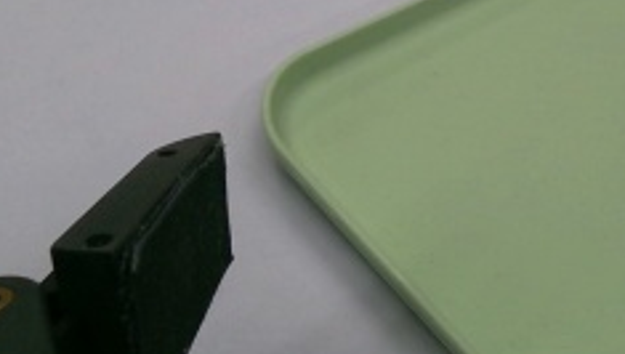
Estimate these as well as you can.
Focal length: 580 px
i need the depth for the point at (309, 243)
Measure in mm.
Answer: 179 mm, roughly.
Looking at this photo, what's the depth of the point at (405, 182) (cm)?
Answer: The camera is 19.0 cm from the point at (405, 182).
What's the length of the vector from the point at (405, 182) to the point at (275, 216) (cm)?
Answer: My estimate is 4.4 cm.
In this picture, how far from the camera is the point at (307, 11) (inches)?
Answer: 9.6 in or so.
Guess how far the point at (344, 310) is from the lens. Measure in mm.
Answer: Depth: 166 mm.
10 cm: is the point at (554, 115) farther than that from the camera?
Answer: Yes
